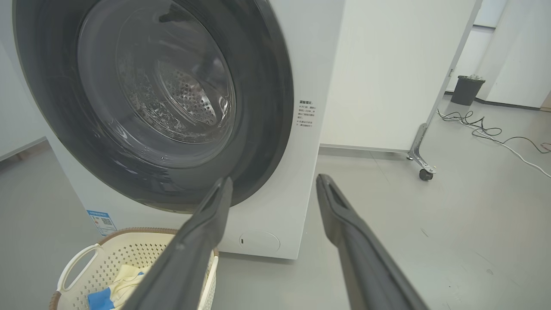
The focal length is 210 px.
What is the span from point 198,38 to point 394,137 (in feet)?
3.368

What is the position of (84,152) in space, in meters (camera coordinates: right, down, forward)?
(-0.370, -0.004, 0.402)

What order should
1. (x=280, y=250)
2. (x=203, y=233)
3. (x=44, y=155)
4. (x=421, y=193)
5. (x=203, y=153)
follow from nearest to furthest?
(x=203, y=233) < (x=203, y=153) < (x=280, y=250) < (x=421, y=193) < (x=44, y=155)

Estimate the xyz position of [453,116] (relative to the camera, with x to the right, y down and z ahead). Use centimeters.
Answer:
(160.3, -34.2, 189.4)

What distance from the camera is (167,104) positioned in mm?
414

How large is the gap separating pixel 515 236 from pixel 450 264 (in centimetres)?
34.1

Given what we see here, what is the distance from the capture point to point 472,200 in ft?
2.851

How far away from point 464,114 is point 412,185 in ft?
5.448

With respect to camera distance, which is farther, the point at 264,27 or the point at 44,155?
the point at 44,155

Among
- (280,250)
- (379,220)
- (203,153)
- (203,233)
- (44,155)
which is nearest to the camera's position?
(203,233)

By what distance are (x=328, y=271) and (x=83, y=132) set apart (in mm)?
645

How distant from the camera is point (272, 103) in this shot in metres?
0.307

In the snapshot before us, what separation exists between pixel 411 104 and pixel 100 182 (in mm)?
1176

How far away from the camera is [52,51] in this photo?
328mm

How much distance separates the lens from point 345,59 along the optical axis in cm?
88.5

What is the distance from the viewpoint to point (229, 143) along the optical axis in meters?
0.376

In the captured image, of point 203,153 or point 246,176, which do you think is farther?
point 203,153

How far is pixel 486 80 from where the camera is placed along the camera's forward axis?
2509mm

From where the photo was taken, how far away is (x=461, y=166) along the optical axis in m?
1.113

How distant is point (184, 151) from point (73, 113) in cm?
20.5

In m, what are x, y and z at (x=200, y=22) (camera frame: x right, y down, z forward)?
(-0.100, -0.175, 0.280)

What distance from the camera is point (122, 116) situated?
1.393 ft
